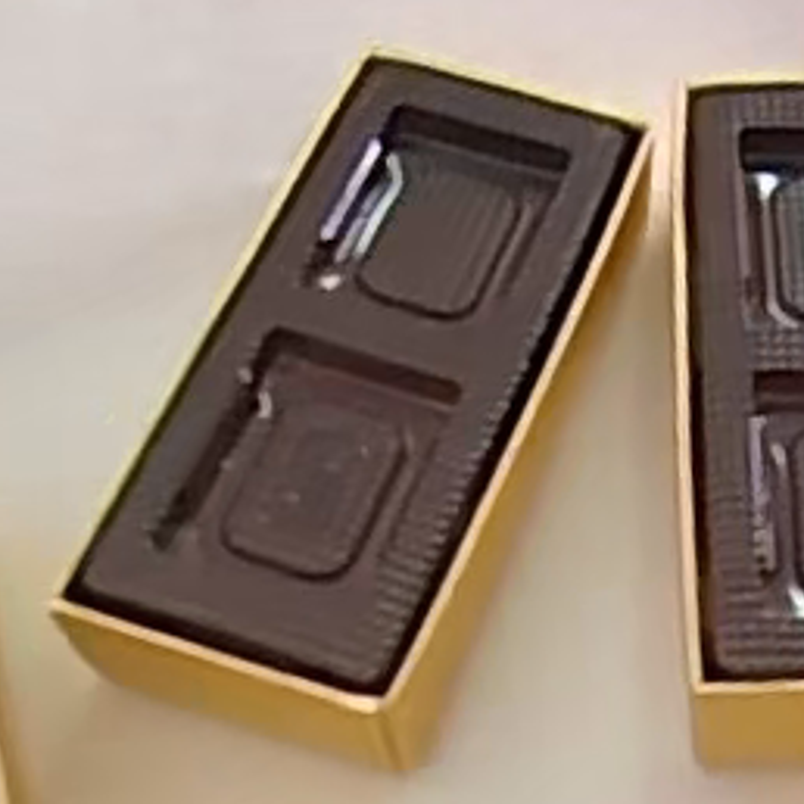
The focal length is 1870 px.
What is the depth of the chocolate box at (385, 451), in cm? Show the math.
Opposite edges: (477, 77), (225, 717)
Actual size ≈ 11.5 cm
Apparent size = √((477 − 225)² + (717 − 77)²) = 688 px
Distance = focal length × actual size / apparent size = 1870 × 11.5 / 688 = 31.3 cm
